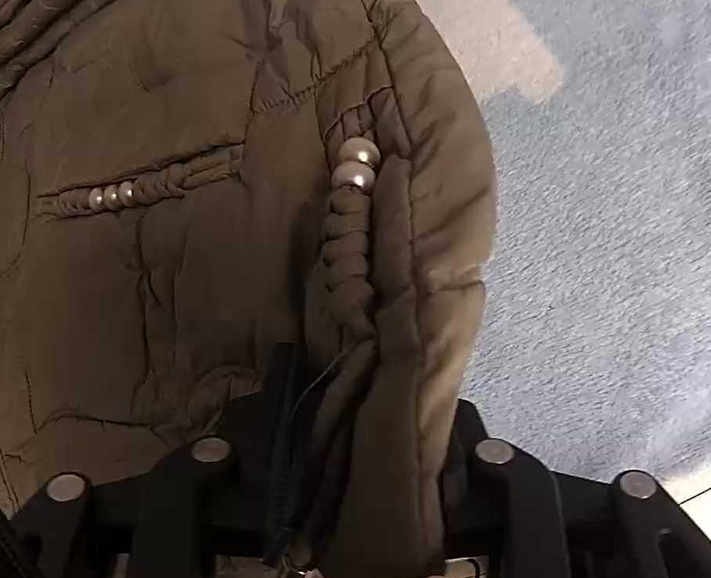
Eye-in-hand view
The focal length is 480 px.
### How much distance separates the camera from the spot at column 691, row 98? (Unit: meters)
0.136m.

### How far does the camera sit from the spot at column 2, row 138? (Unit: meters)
0.248m.

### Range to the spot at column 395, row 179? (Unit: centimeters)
12.0cm.

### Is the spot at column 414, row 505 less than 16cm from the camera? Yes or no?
Yes.

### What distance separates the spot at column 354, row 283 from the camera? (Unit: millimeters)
112mm.

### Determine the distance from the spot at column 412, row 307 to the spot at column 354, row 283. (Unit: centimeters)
1.6cm.

